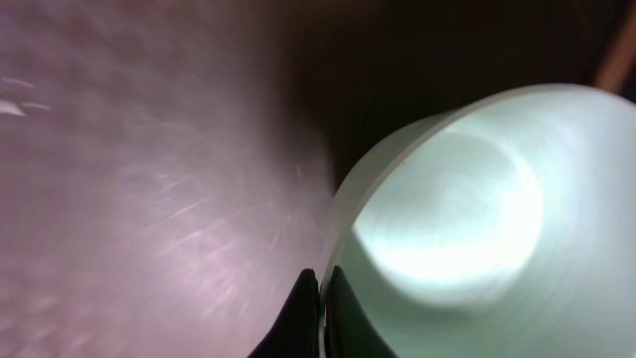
- Let me know the depth of point (130, 259). Give it in mm. Reply in plain English.
- Around 163 millimetres.
- For this image, determine the depth of point (384, 184). Give it in mm. Reply in plain English.
- It's 130 millimetres away.
- How far into the scene is point (366, 278), counting from the camera in mm? Reply in plain English.
- The depth is 135 millimetres.
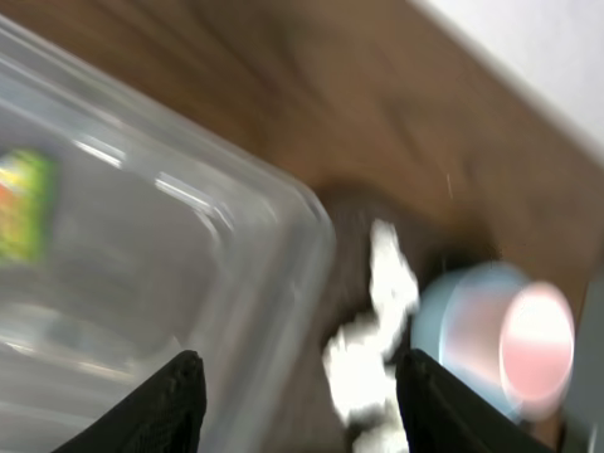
- Let me know the depth of point (551, 123). Give it in mm. Reply in plain English.
- Around 427 millimetres.
- For this image, determine the depth of point (456, 360). Give it in mm. Reply in plain English.
- It's 287 millimetres away.
- How far into the scene is point (493, 414), counting from the camera in mm? Reply in plain English.
- The depth is 63 millimetres.
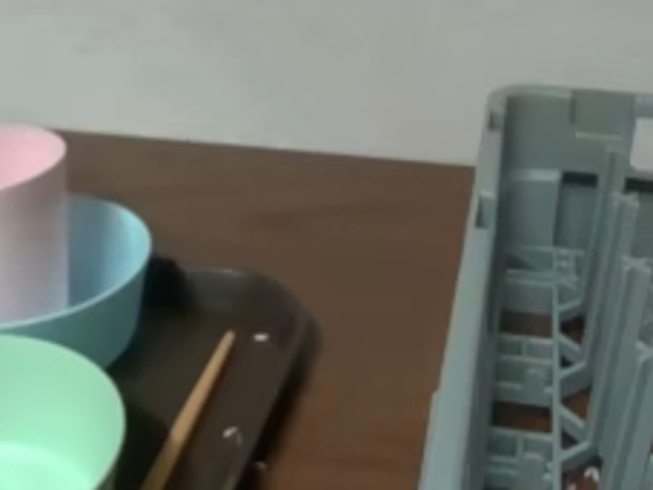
- Let me know the depth of point (519, 351). Give it in mm. Reply in plain English.
- Around 407 millimetres.
- For this image, determine the depth of point (164, 81). Give it in mm. Reply in plain English.
- It's 631 millimetres away.
- How far into the scene is point (402, 242), counting from the camera in mm? Reply in plain English.
- The depth is 516 millimetres.
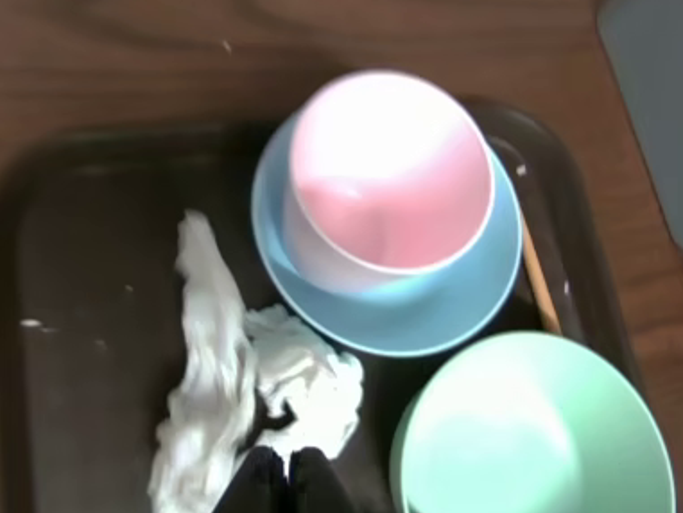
- Let me know the depth of point (468, 67). Give it in mm. Reply in plain English.
- Around 345 millimetres.
- For this image, determine the depth of point (624, 384). Give it in mm. Reply in plain English.
- It's 260 millimetres away.
- How far into the scene is point (389, 18), counting from the camera in mm? Reply in plain English.
- The depth is 341 millimetres.
